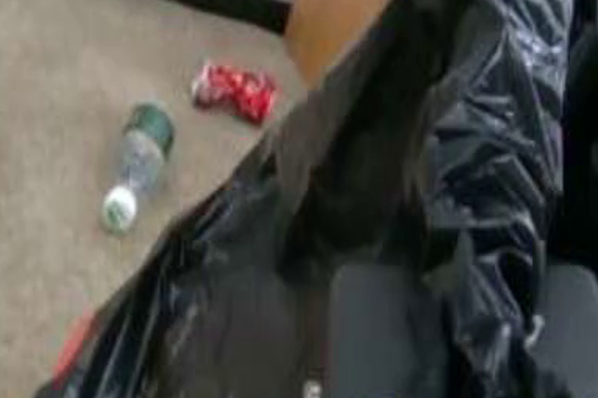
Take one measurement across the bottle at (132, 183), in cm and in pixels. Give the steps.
Actual span ≈ 14.6 cm
Endpoints: (116, 231), (158, 107)
Span in pixels = sqrt((158 - 116)^2 + (231 - 107)^2) = 131 px
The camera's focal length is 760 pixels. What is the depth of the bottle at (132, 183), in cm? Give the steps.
Distance = focal length * actual span / span in pixels = 760 * 14.6 / 131 = 84.7 cm
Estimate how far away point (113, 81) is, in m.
1.092
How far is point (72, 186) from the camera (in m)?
0.887
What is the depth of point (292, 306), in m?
0.147
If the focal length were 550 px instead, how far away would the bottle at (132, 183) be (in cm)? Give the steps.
Distance = focal length * actual span / span in pixels = 550 * 14.6 / 131 = 61.3 cm
